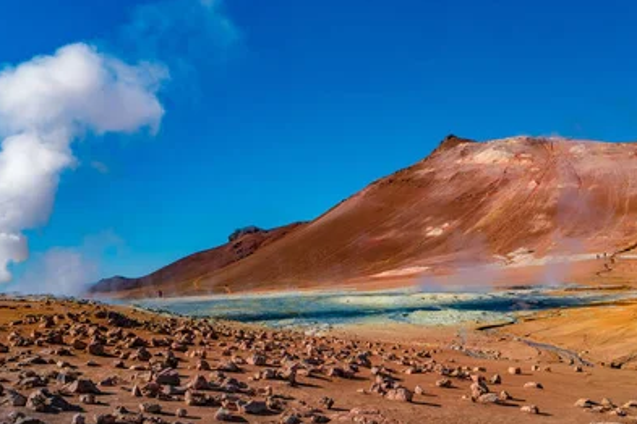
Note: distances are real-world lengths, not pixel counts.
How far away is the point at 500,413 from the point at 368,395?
214cm

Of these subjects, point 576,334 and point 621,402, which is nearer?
point 621,402

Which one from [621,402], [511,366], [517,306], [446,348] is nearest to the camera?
[621,402]

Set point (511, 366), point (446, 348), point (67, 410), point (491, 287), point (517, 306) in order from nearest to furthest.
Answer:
point (67, 410) < point (511, 366) < point (446, 348) < point (517, 306) < point (491, 287)

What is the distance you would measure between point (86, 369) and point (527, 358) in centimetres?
1237

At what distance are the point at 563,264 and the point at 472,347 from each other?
193ft

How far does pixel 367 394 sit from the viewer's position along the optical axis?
1068 cm

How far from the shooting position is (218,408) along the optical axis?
903cm

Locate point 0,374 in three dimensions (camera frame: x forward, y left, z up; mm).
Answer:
(10511, 4975, -2573)

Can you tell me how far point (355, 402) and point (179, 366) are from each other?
4007 millimetres

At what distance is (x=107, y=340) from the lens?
564 inches

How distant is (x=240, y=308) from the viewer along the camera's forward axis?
46.2 meters

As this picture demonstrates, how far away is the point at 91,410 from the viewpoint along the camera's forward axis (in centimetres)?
854

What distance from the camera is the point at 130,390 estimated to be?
31.7 ft

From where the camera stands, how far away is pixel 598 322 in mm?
24546

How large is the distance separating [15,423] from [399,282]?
71.2 meters

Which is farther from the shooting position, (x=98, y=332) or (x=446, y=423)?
(x=98, y=332)

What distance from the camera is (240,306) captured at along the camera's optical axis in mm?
47938

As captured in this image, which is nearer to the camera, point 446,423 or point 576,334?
point 446,423

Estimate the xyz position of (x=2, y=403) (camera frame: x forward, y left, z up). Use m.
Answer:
(8.55, 4.04, -2.47)

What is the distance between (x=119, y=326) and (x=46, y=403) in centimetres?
997

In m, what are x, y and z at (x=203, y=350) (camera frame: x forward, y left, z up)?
(14.51, 2.53, -3.08)

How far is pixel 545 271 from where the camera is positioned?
7083 centimetres
